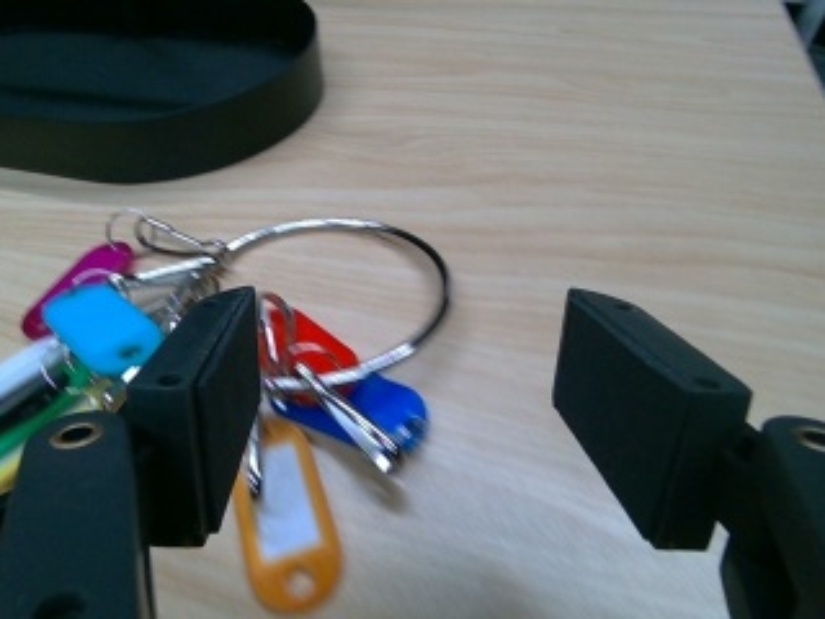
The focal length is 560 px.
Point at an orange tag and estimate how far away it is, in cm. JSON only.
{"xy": [284, 519], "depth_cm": 13.3}
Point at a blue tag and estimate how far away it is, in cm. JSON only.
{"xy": [112, 336], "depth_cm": 15.5}
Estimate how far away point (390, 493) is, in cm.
13.9
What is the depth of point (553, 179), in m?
0.224
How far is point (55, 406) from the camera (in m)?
0.154
